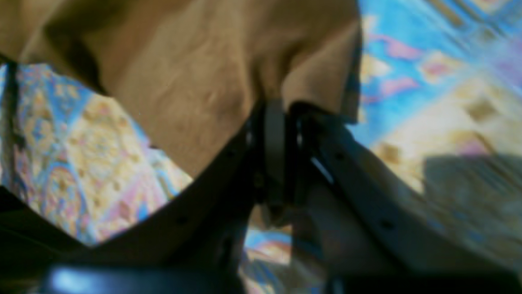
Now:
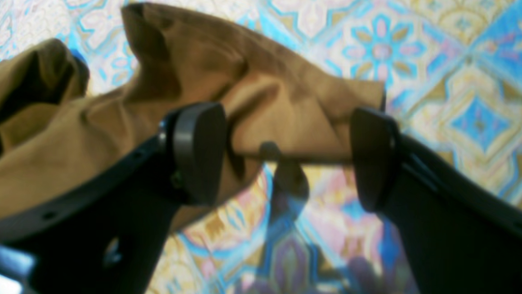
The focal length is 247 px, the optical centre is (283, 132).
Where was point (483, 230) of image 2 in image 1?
on the gripper
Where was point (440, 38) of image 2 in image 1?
out of view
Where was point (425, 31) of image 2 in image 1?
out of view
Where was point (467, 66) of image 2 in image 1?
out of view
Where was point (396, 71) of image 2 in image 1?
out of view
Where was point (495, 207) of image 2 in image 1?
on the gripper
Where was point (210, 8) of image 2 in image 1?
out of view
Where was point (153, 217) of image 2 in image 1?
on the gripper
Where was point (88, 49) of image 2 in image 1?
out of view
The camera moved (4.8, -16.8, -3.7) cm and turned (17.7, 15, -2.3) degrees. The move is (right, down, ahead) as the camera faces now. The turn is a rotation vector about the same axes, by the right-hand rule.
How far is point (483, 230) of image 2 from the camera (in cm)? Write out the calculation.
Match in image 1: it moves with the camera, so can't triangulate
Depth ≈ 5.3 cm
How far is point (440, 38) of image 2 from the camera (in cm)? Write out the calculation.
Match in image 1: out of view, so can't triangulate
Depth ≈ 20.0 cm
